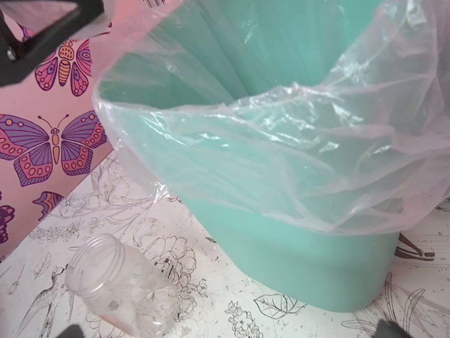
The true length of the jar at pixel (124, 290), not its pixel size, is 13.4 cm.
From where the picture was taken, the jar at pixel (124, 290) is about 30.1 cm away.
